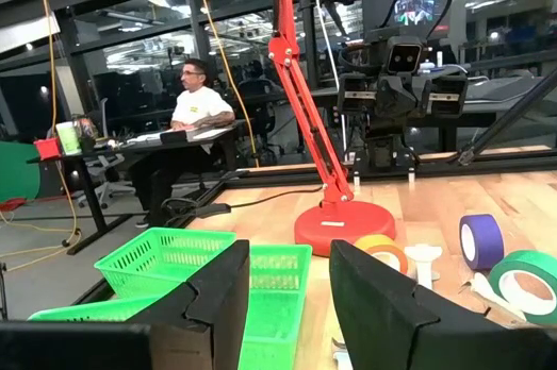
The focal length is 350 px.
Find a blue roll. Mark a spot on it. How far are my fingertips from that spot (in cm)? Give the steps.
Where the fingertips would meet: pixel (288, 255), depth ≈ 11.0 cm
Blue roll: pixel (481, 242), depth ≈ 37.5 cm
Forward = object depth − fingertip depth = 37.5 − 11.0 = 26.5 cm
Right of the fingertips ≈ 23.7 cm
Down from the fingertips ≈ 3.4 cm
Total distance = √(forward² + right² + down²) = √(26.5² + 23.7² + 3.4²) = 35.7 cm
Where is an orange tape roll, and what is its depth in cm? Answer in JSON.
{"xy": [392, 254], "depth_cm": 38.2}
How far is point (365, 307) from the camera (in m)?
0.075
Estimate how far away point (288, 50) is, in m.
0.504
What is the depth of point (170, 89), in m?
3.670
